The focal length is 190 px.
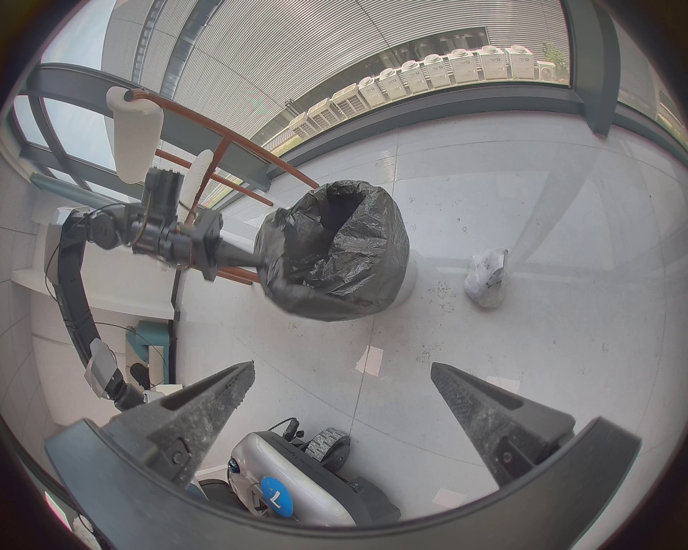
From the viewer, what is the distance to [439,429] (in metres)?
0.309

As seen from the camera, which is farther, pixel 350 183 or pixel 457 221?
pixel 457 221

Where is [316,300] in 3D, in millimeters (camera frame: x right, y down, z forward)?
(-36, 33, 244)

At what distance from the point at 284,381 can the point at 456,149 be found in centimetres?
94.0

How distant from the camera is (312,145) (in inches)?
28.46

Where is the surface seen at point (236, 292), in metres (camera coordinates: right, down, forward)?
(-0.624, 0.095, 0.997)

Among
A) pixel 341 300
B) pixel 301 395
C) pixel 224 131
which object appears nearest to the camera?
pixel 341 300

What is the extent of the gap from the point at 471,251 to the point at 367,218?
270mm

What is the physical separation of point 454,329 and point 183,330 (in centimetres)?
283.3

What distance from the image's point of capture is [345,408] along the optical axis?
0.454 m

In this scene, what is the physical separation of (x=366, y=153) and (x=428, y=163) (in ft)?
0.811

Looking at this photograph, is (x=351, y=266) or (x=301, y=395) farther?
(x=301, y=395)

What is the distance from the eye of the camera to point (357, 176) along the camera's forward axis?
1.958 feet

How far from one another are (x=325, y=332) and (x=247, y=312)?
0.535 metres

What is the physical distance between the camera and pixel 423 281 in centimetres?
41.3

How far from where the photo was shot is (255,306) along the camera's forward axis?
0.832m

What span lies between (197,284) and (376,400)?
209.5cm

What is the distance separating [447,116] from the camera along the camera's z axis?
0.424m

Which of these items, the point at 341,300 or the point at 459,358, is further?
the point at 459,358

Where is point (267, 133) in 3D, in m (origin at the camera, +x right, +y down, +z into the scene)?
(-0.373, -0.698, 0.737)

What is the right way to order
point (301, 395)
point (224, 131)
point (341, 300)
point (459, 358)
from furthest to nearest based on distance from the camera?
point (301, 395)
point (224, 131)
point (459, 358)
point (341, 300)

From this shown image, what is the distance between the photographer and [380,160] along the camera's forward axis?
552 mm

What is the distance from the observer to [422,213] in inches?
17.39
